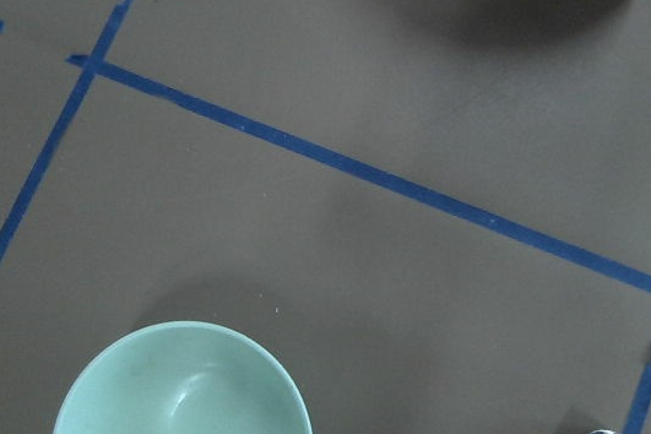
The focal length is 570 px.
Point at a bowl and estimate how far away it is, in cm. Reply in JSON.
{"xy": [184, 419], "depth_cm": 33.9}
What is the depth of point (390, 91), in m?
0.365
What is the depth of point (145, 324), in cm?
35.1
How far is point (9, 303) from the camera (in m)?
0.355
